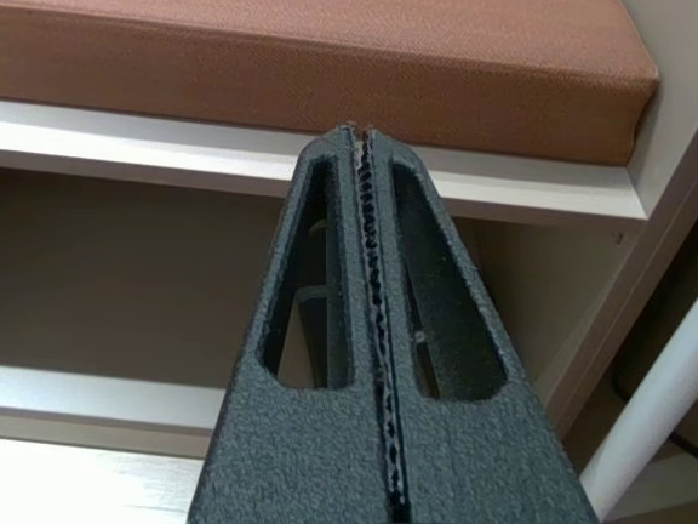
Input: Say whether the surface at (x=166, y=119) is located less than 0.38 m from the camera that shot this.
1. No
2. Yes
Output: 1. No
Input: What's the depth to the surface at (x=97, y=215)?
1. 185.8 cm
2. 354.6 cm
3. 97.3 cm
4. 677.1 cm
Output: 3. 97.3 cm
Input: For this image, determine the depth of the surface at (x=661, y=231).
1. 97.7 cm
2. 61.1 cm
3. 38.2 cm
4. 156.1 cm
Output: 2. 61.1 cm
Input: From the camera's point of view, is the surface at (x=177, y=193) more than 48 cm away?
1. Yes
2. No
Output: 1. Yes
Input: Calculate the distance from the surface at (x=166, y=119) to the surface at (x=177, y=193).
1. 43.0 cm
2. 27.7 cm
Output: 1. 43.0 cm
